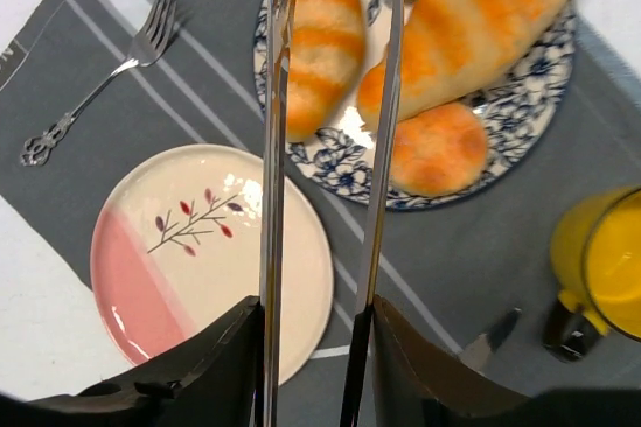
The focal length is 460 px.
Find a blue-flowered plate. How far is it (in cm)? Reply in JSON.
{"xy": [515, 109], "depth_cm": 31.0}
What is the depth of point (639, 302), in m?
0.303
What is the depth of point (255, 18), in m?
0.341
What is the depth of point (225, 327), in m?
0.113
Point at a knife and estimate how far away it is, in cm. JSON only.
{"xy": [476, 355], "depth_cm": 34.2}
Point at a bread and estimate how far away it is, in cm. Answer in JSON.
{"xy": [440, 155], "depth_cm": 28.8}
